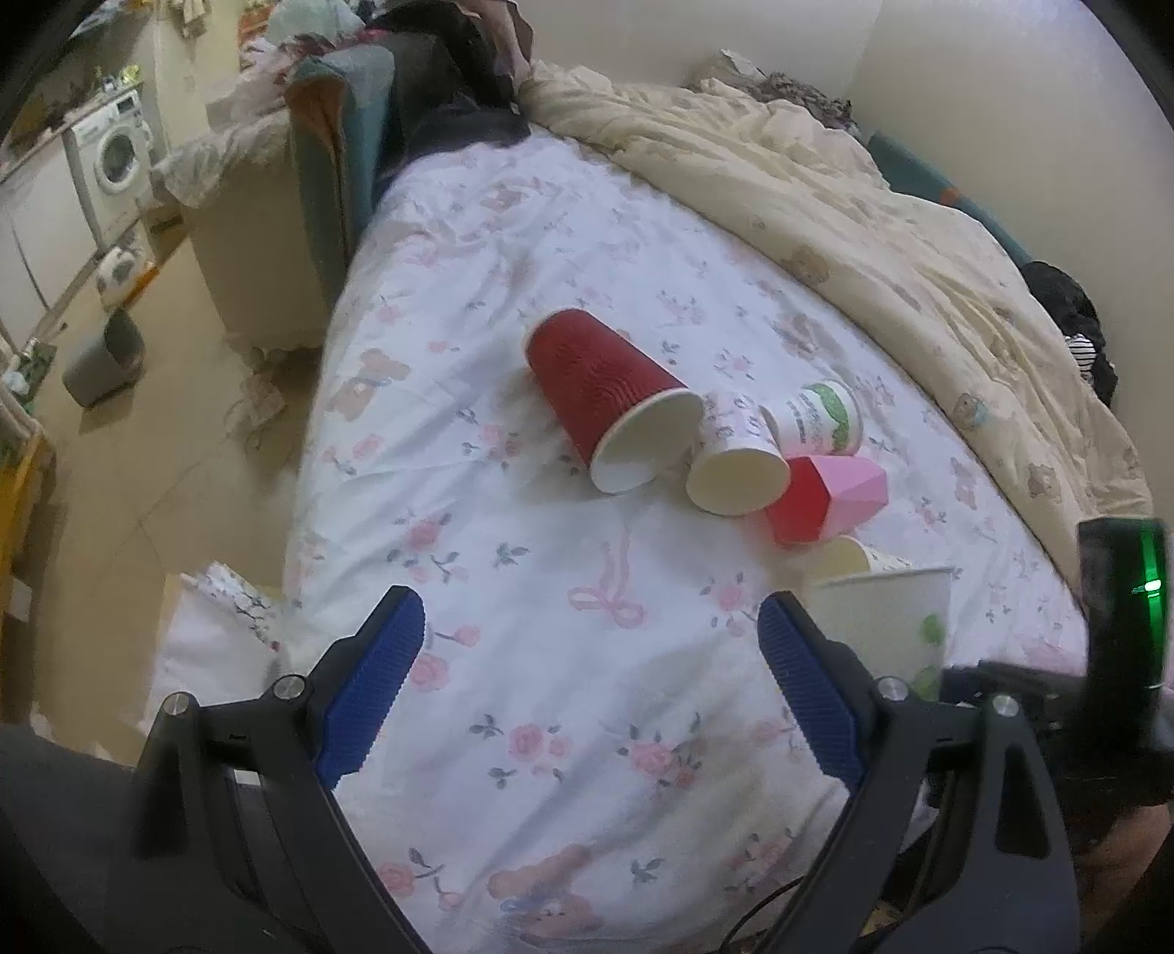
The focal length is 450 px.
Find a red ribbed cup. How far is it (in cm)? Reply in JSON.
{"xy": [629, 419], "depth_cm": 24.8}
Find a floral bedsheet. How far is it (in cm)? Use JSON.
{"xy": [588, 766], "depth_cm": 20.0}
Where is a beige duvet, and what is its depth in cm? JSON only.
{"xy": [907, 266], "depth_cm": 54.5}
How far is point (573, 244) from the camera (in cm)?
45.0
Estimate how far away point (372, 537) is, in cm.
23.1
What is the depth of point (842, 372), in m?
0.445
